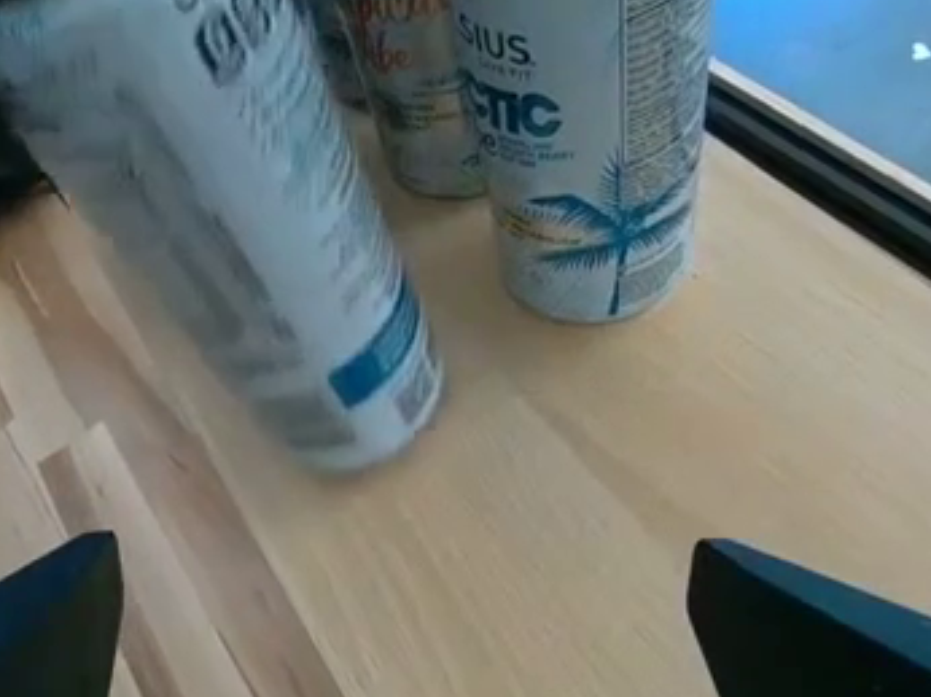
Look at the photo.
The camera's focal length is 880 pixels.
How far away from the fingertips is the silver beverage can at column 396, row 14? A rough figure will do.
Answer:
18 cm
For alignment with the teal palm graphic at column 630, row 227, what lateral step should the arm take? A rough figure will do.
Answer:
6 cm to the right
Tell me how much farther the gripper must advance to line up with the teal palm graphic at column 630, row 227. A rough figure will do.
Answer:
13 cm
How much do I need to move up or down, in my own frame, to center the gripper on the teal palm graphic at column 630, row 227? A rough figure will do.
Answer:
2 cm up
